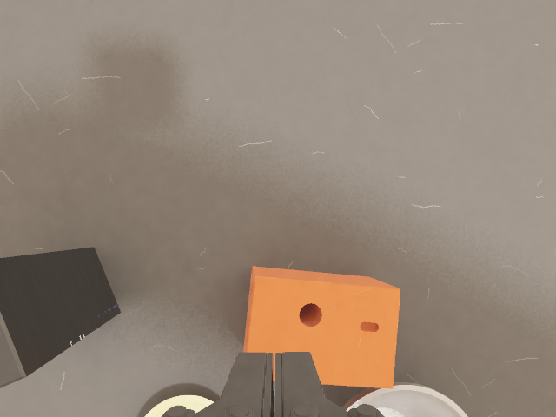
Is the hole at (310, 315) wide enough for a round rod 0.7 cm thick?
yes

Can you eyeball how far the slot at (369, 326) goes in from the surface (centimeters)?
~0.4 cm

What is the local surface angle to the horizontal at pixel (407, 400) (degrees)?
~42°

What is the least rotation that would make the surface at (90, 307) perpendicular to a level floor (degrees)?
~0°

